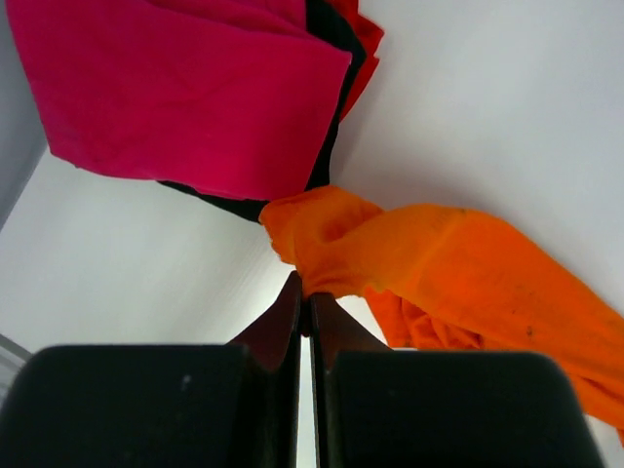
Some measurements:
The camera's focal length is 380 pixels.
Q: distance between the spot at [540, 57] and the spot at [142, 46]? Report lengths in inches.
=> 14.8 in
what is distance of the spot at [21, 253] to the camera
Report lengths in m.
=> 0.439 m
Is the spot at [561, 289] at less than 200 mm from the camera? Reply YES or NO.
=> NO
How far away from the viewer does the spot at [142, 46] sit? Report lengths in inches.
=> 11.3 in
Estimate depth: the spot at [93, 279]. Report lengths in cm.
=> 44.0 cm
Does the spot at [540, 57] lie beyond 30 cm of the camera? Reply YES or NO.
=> YES
